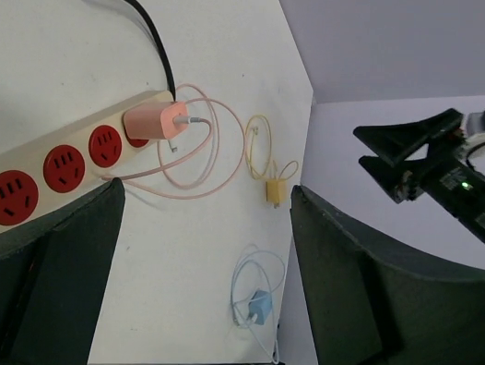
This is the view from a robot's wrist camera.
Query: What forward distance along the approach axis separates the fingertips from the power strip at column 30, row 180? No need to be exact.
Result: Approx. 6 cm.
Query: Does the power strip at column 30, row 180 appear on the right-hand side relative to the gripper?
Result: no
